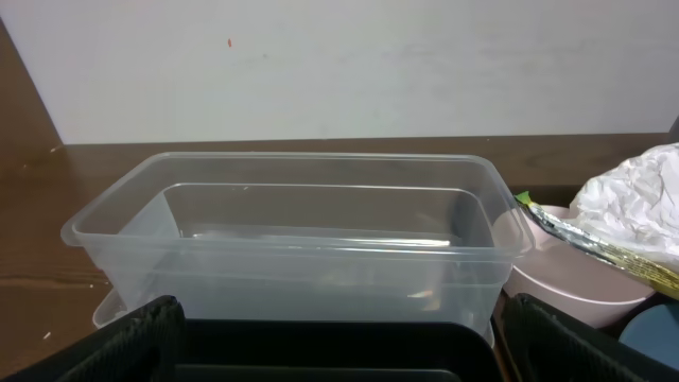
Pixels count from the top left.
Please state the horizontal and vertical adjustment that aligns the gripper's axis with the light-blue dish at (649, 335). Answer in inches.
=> In the gripper's own frame, pointing the fingers straight at the light-blue dish at (649, 335) calls for a shift of 8.1 in right and 4.5 in down.
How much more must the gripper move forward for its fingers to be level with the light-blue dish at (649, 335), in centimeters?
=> The gripper's remaining advance to be level with the light-blue dish at (649, 335) is 9.3 cm.
